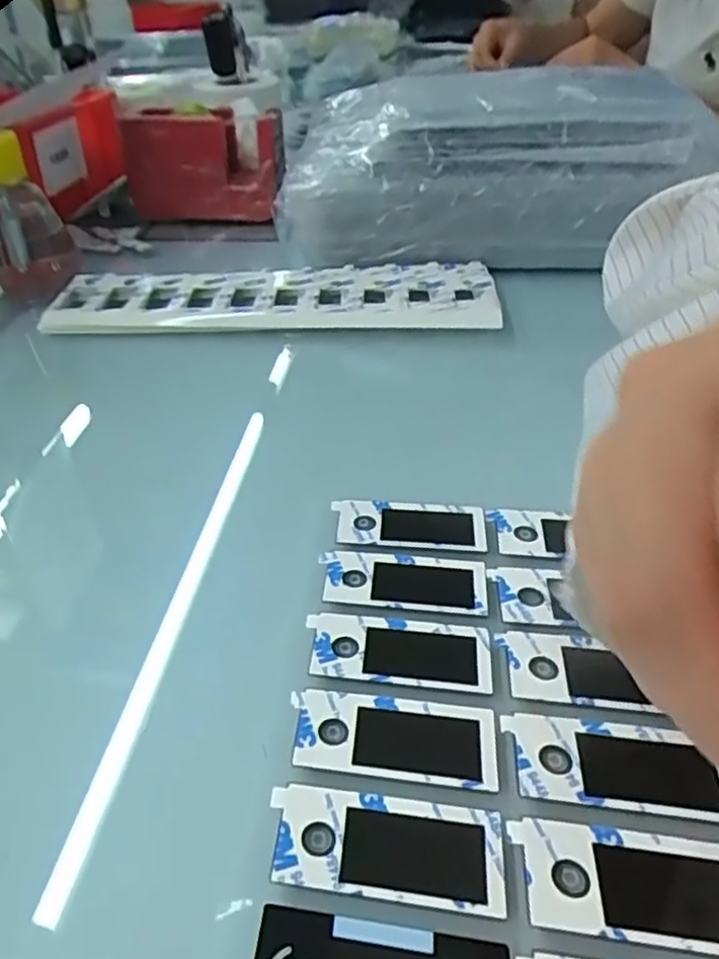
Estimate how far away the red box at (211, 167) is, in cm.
58.3
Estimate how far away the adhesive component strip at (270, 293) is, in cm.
44.5
